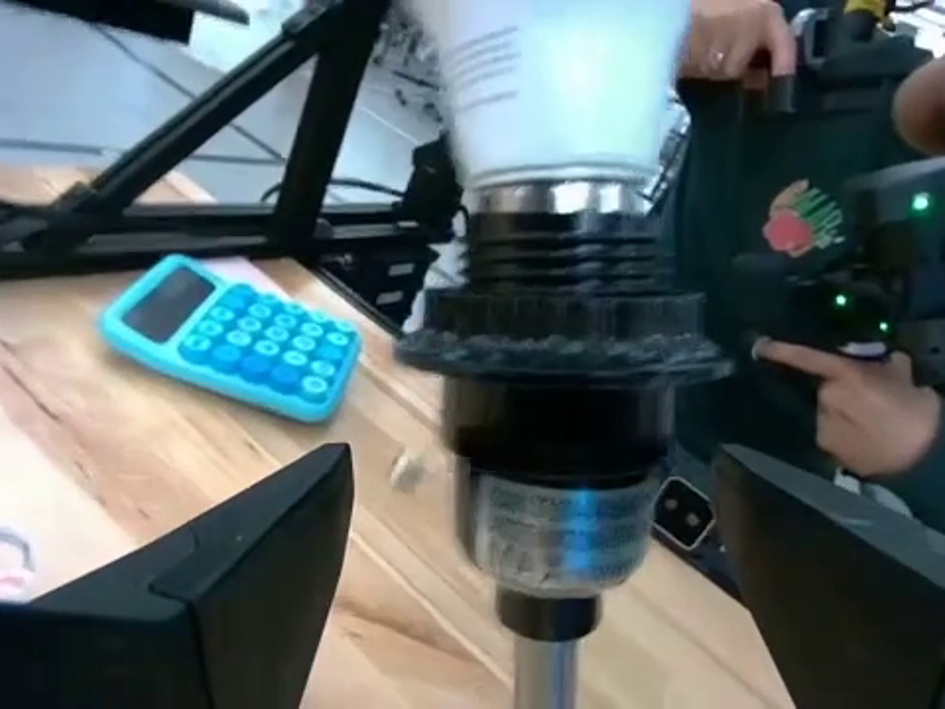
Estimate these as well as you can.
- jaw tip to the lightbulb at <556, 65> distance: 6.4 centimeters
